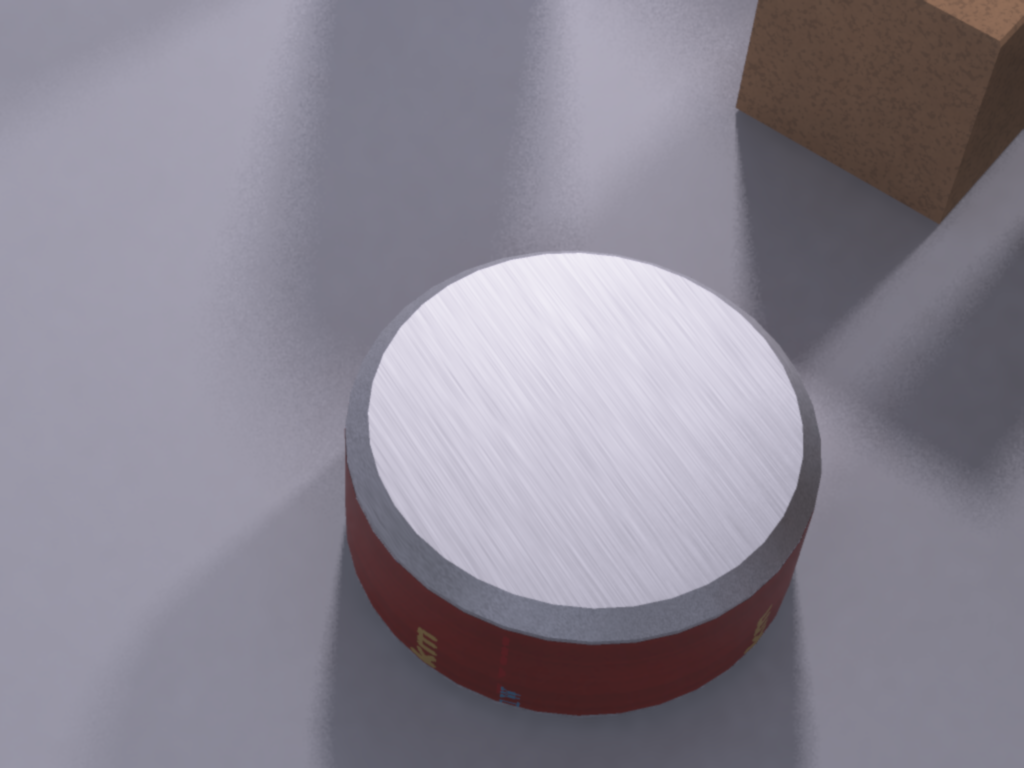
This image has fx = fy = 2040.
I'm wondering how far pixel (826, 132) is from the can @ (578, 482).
approximately 5.1 inches
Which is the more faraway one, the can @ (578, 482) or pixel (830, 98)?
pixel (830, 98)
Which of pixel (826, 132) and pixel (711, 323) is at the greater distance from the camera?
pixel (826, 132)
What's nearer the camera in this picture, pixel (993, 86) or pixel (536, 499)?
pixel (536, 499)
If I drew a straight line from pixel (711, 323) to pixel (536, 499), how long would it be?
approximately 2.0 inches
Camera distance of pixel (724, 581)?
approximately 13.5 inches
